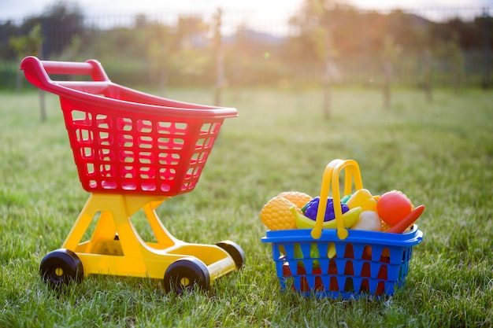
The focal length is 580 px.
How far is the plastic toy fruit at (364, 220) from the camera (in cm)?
246.3
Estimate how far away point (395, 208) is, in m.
2.484
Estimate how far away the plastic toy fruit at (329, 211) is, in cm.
258.4
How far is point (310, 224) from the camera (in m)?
2.465
